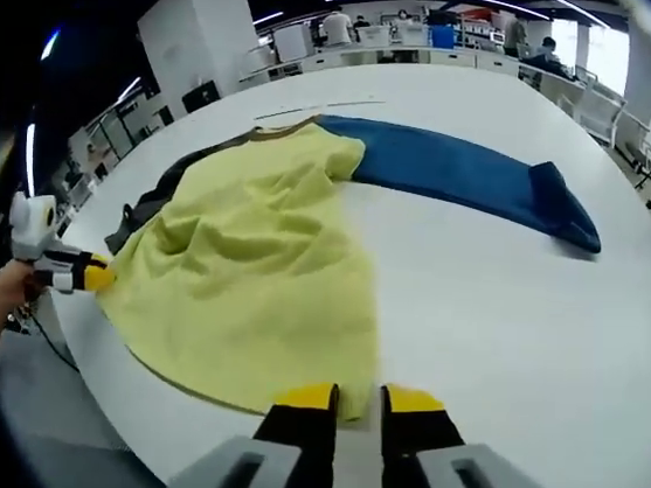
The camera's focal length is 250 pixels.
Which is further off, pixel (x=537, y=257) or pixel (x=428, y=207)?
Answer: Pixel (x=428, y=207).
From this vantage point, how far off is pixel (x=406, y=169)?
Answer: 22.3 cm.
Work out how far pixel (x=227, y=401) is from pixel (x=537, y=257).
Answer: 23.4 cm.
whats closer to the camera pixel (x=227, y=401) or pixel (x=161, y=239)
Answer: Pixel (x=227, y=401).
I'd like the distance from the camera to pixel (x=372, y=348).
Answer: 12.5 cm.
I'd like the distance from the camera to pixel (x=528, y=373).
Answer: 8.6 cm.
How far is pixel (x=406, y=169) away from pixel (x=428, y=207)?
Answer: 5.6 cm.
